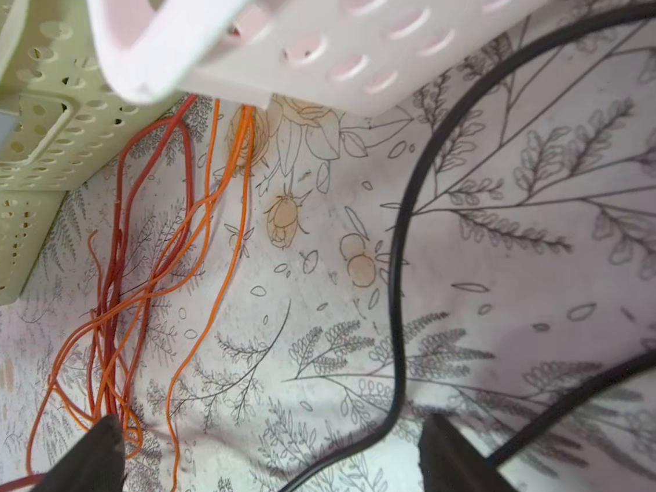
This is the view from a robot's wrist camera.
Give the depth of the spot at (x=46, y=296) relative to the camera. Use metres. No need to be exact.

0.33

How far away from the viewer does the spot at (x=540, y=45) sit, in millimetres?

100

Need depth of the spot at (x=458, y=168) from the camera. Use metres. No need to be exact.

0.11

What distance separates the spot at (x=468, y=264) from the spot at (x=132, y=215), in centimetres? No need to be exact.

19

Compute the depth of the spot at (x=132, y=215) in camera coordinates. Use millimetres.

224

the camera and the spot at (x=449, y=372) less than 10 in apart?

yes

